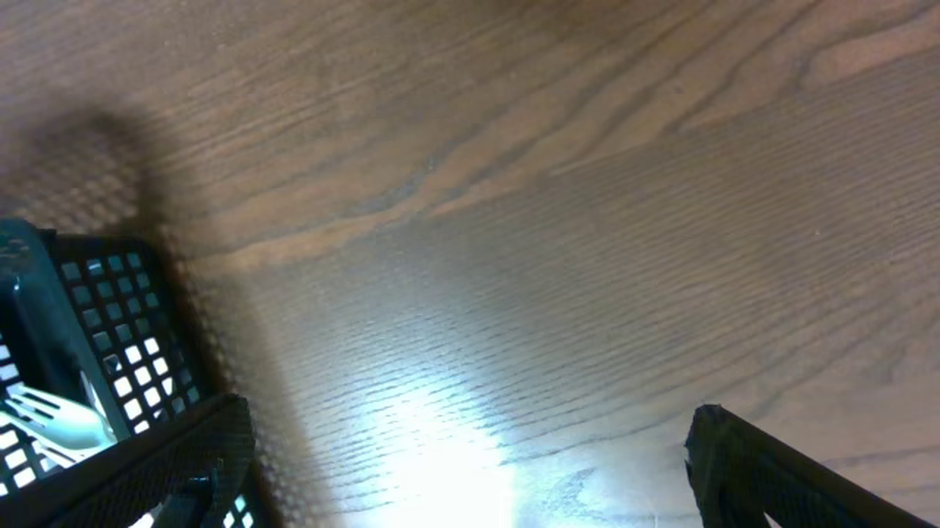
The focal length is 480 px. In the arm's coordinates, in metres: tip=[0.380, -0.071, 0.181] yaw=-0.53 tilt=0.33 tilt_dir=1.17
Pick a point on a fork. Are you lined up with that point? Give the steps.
Fork: at (69, 427)
Where the gripper would land: (481, 286)
Gap right in the picture ≈ -0.248 m
Gap up in the picture ≈ -0.086 m
Picture right, in the arm's axes = (cos(yaw), sin(yaw)) = (cos(-0.53), sin(-0.53)) = (0.863, -0.506)
Picture up, in the arm's axes = (-sin(yaw), cos(yaw)) = (0.506, 0.863)
Move = gap right · picture right + gap up · picture up = -0.248 · (0.863, -0.506) + (-0.086) · (0.506, 0.863) = (-0.258, 0.051) m
New position = tip + move = (0.380, -0.071) + (-0.258, 0.051) = (0.122, -0.020) m
Length of the move = √((-0.258)² + 0.051²) = 0.263 m
Lined up (within 0.02 m)? 0.263 ≥ 0.02, so no
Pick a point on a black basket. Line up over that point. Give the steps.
Black basket: at (93, 323)
Where the gripper would land: (481, 286)
Gap right in the picture ≈ -0.185 m
Gap up in the picture ≈ -0.010 m
Picture right, in the arm's axes = (cos(yaw), sin(yaw)) = (cos(-0.53), sin(-0.53)) = (0.863, -0.506)
Picture up, in the arm's axes = (-sin(yaw), cos(yaw)) = (0.506, 0.863)
Move = gap right · picture right + gap up · picture up = -0.185 · (0.863, -0.506) + (-0.010) · (0.506, 0.863) = (-0.165, 0.085) m
New position = tip + move = (0.380, -0.071) + (-0.165, 0.085) = (0.215, 0.014) m
Length of the move = √((-0.165)² + 0.085²) = 0.186 m
Lined up before moving (within 0.02 m)? 0.186 ≥ 0.02, so no
